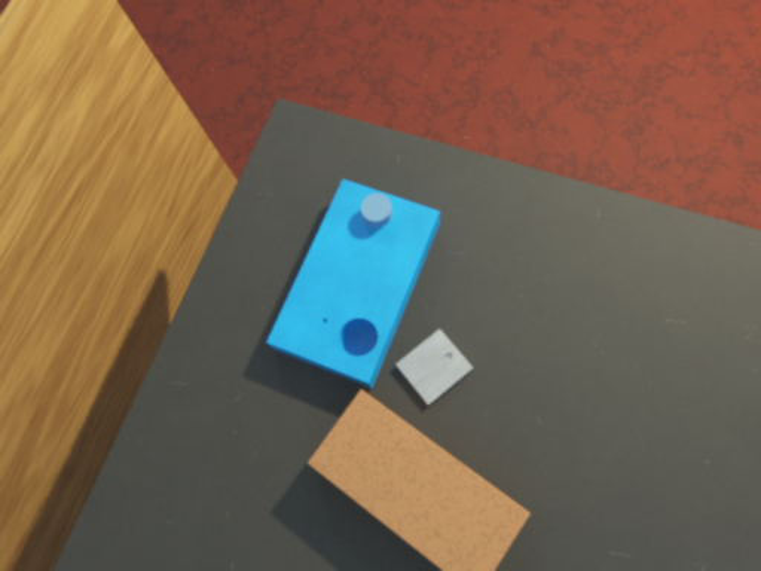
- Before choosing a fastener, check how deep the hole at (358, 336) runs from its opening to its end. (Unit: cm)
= 3.2
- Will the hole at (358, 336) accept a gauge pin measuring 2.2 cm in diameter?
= yes
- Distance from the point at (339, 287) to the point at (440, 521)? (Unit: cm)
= 26.6
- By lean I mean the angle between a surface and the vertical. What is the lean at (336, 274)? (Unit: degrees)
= 90
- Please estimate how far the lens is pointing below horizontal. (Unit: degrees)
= 71
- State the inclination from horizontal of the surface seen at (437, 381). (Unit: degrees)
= 0
